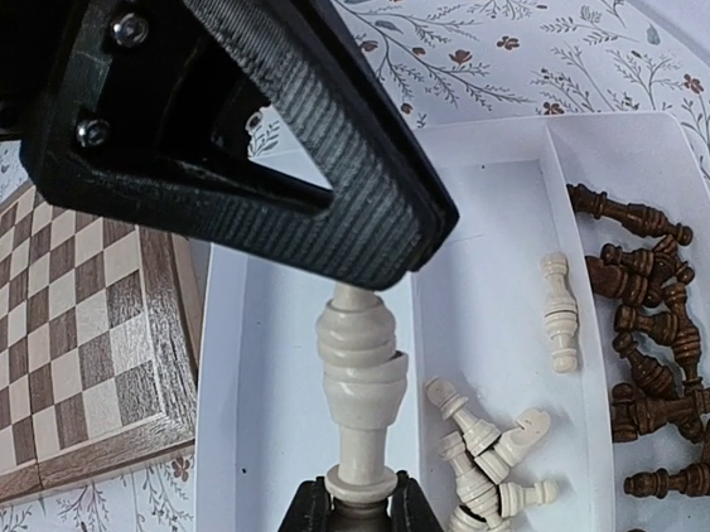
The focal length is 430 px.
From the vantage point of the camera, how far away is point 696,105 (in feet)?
0.727

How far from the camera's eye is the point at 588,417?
171 mm

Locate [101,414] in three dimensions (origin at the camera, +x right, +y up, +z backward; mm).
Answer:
(-147, -85, -210)

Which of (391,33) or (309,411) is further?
(391,33)

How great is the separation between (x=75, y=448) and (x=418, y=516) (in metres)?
0.234

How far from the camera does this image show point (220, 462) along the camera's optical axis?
19.2cm

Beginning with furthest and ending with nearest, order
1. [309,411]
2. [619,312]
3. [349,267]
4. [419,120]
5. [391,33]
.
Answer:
[391,33], [419,120], [309,411], [619,312], [349,267]

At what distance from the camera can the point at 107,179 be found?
0.071 m

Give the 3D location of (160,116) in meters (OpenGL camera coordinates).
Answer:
(-0.039, 0.030, -0.076)

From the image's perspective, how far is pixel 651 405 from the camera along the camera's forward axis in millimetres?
152

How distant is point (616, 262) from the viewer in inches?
7.43

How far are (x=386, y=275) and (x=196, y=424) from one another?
0.173 meters

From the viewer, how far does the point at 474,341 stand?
20.2cm

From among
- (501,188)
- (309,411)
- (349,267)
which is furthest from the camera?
(501,188)

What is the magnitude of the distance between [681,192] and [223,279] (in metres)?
0.259

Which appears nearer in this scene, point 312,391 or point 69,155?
point 69,155

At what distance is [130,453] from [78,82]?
7.97 inches

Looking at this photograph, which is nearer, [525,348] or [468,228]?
[525,348]

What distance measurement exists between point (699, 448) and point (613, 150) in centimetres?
17.1

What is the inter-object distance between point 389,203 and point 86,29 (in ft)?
0.207

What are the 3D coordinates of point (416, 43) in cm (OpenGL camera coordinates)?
(4.7, 17.0, -29.7)

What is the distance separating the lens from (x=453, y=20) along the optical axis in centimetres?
30.0

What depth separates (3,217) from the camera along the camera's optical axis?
12.60 inches
